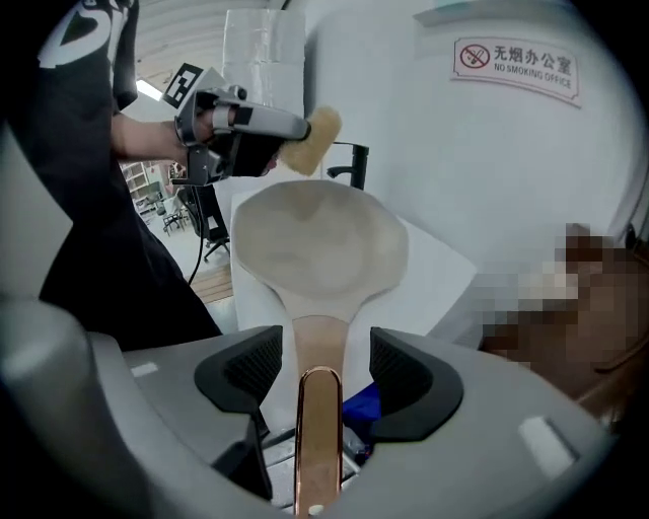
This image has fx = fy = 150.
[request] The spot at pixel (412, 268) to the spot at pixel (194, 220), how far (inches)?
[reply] 79.3 inches
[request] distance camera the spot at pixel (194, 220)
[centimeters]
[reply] 138.8 centimeters
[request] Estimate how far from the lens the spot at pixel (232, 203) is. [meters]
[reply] 0.466 meters
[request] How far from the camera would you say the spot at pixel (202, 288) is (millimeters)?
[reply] 1378 millimeters
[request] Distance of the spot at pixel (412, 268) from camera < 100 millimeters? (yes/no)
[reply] no
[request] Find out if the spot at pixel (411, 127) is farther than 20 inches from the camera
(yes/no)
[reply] no
